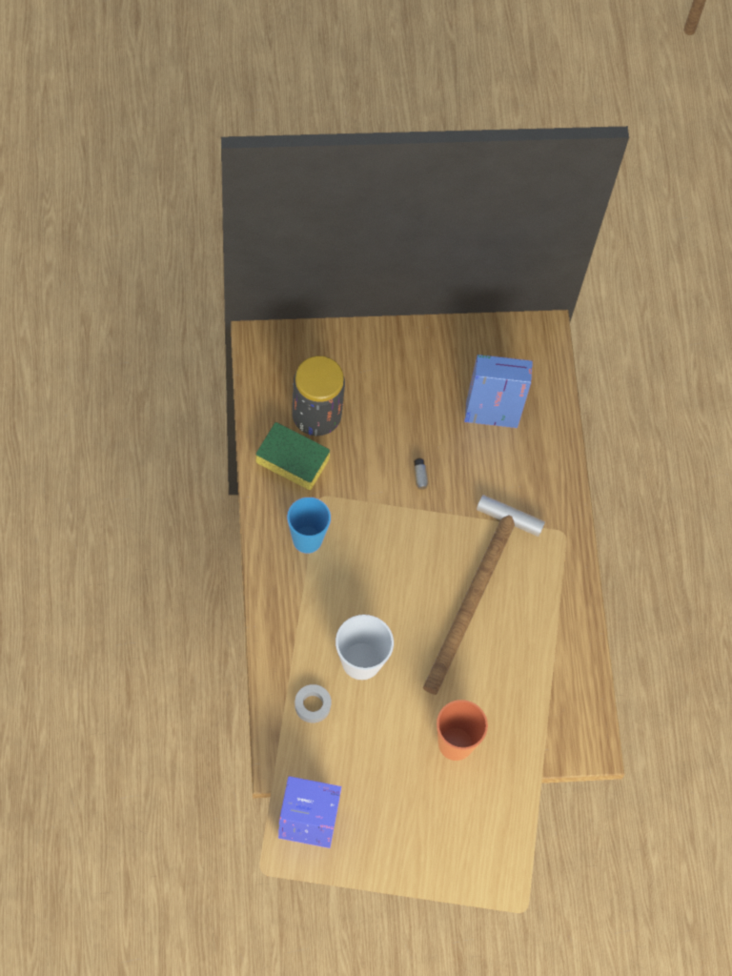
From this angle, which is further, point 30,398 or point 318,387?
point 30,398

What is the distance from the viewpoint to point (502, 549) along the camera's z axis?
3.191 m

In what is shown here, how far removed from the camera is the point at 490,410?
324.7 cm

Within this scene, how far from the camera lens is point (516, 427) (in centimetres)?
329.6

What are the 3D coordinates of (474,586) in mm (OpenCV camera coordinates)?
(172, 157, 3157)

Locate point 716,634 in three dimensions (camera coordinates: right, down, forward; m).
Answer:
(0.704, 0.294, 3.979)

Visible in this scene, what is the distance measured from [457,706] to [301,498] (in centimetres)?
41.2

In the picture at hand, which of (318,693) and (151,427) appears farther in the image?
(151,427)

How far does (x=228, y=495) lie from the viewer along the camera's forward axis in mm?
4039

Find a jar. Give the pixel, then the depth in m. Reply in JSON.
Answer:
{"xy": [317, 396], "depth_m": 3.143}

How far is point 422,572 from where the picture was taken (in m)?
3.187

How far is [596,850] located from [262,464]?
1.102 metres

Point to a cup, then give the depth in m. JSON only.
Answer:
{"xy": [308, 523], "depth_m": 3.195}

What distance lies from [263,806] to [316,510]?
86.8 centimetres

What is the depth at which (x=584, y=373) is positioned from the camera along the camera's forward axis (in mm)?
4195

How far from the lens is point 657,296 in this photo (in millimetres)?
4277

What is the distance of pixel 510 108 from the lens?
4.447m

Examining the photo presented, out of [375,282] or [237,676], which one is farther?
[237,676]

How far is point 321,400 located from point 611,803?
114.8 cm
